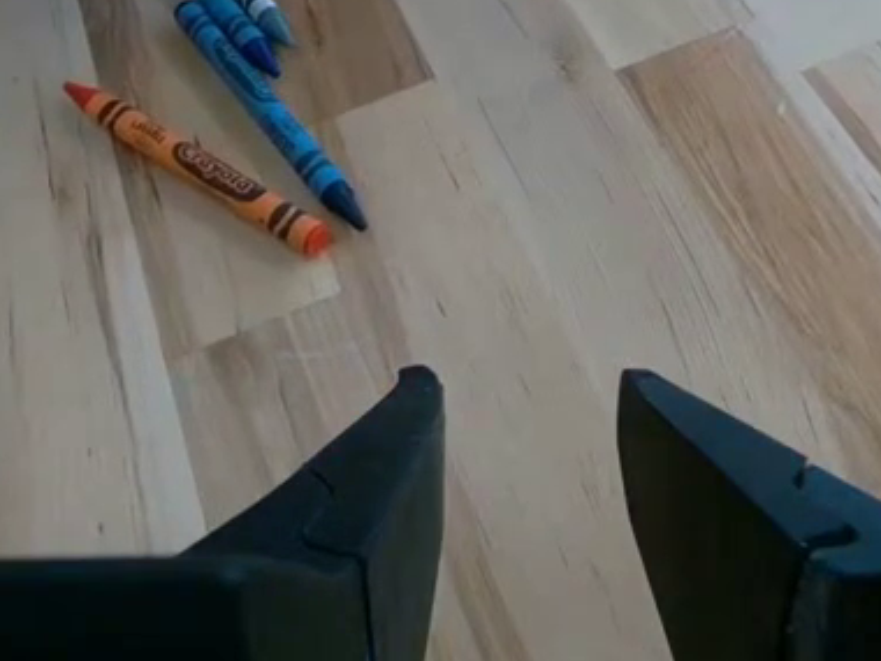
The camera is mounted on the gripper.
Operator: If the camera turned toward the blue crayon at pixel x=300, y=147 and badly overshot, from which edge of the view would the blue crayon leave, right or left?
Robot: right
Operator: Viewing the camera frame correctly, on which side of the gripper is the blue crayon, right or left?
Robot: left
